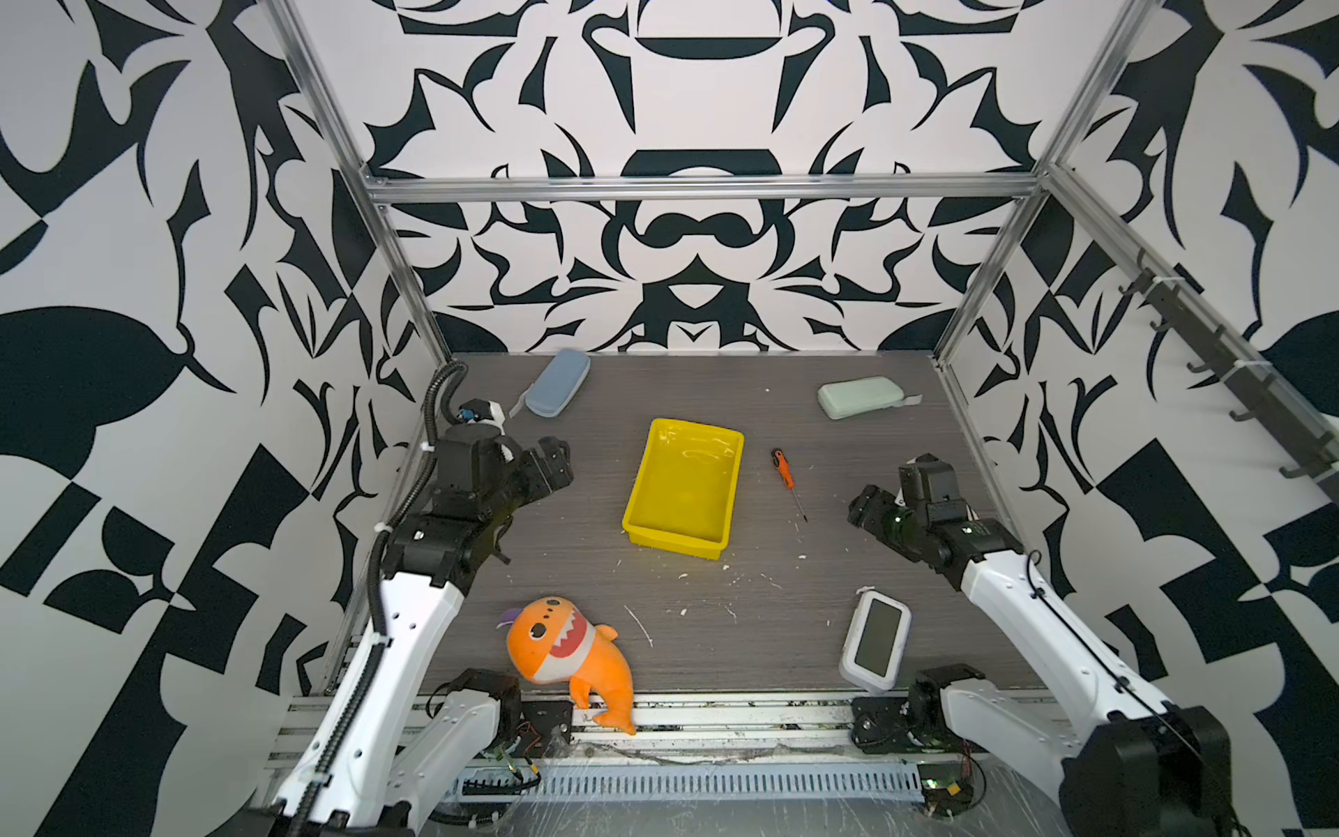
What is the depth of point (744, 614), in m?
0.863
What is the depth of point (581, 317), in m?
1.204
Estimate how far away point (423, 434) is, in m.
1.154
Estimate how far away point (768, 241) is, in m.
1.064
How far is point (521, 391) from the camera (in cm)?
113.4
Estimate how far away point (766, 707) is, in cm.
78.2
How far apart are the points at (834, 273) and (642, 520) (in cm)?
65.5
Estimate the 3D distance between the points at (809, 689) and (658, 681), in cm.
22.6
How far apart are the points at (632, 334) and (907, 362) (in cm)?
65.3
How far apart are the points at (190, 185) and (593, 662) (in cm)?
78.4
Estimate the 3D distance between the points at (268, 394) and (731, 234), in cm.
81.8
